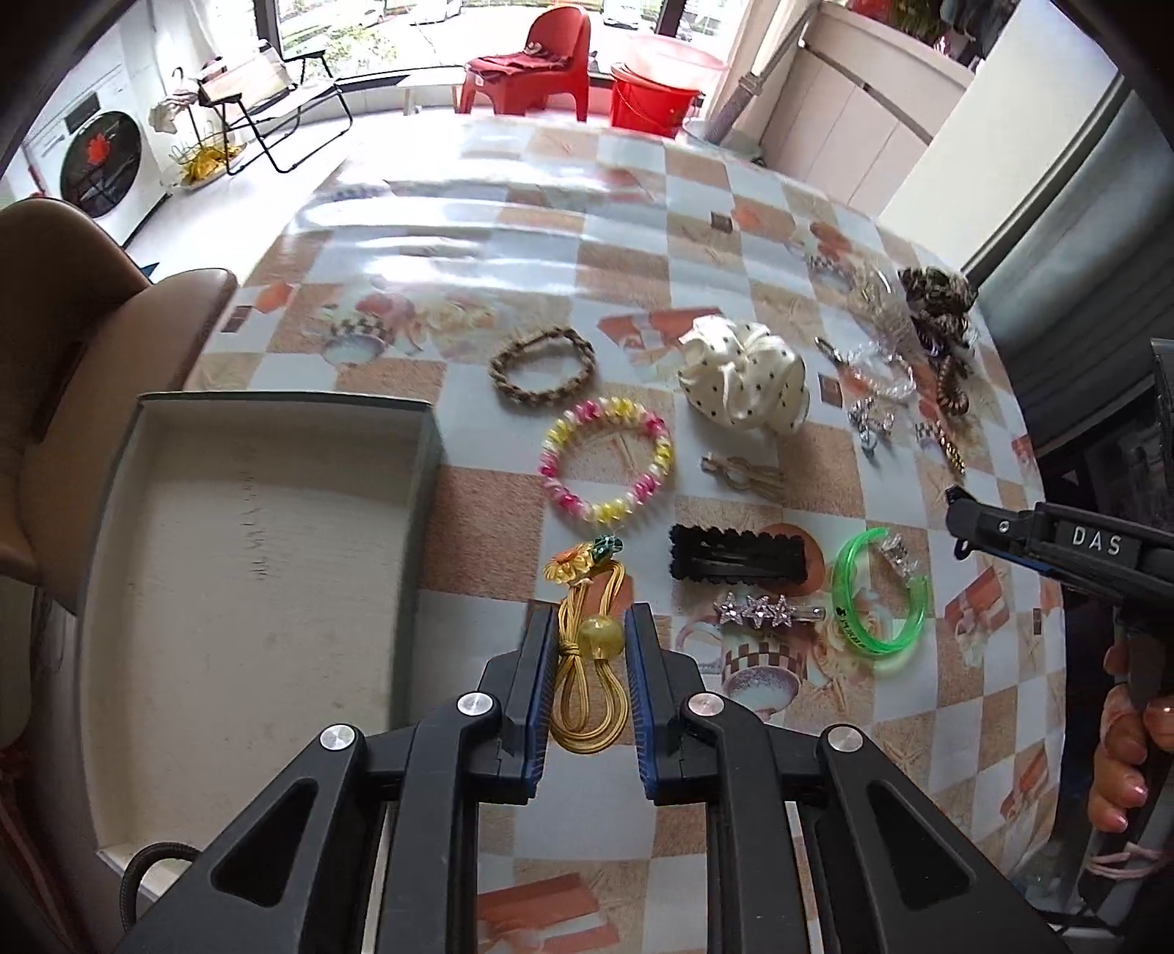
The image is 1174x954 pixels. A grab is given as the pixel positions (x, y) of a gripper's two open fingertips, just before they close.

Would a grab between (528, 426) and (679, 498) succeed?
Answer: Yes

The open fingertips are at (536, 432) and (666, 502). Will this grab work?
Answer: Yes

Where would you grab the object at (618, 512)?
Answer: [[530, 426], [680, 490]]

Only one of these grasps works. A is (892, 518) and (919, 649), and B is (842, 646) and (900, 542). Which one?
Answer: B

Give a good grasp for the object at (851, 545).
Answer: [[861, 522], [889, 663]]

